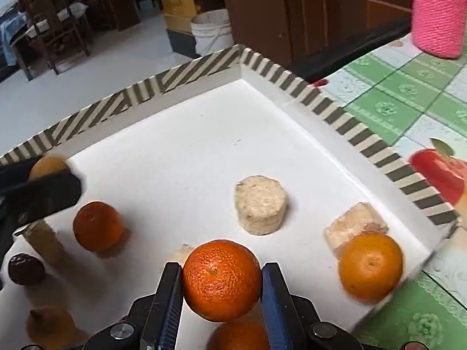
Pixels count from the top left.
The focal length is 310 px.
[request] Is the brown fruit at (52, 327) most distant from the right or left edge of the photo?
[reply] Right.
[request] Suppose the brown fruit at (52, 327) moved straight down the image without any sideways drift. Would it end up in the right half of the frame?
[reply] No.
